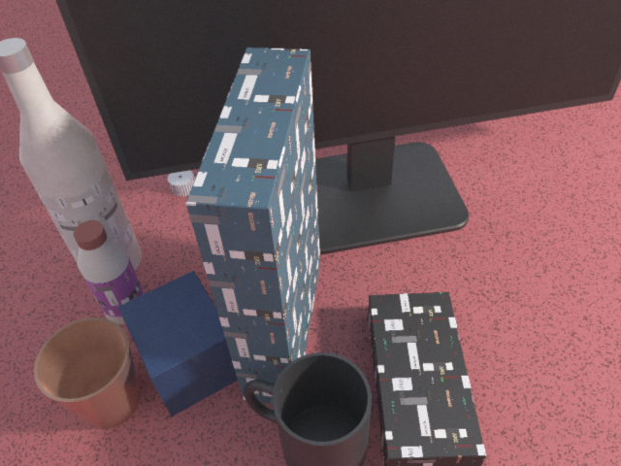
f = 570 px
**I'd like the distance from the camera to the bottle at <61, 155>.**
55.4 cm.

**What's the depth to the box at <422, 382>?**
55.3 cm.

**Does the gear at <180, 183> or the cup at <88, 370> sit farther from the camera?**
The gear.

**How much farther from the viewer is the spot at <402, 150> than the spot at <304, 317>?**
23.1 cm.

**Which object, the spot at <42, 96> or the spot at <516, 71>, has more distance to the camera?**
The spot at <516, 71>.

**Need depth of the spot at <224, 362> from the camera.**
56.8 cm.

